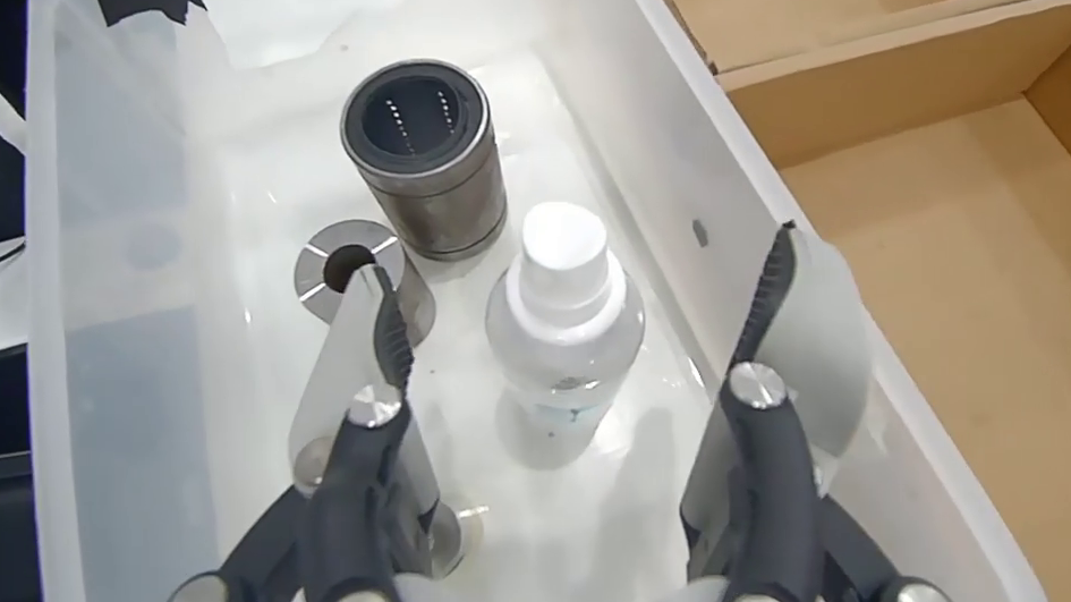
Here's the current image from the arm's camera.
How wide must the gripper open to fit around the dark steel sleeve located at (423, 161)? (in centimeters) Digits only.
4.7
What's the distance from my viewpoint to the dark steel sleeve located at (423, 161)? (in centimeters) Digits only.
17.8
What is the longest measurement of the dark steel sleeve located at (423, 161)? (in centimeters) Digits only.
7.8
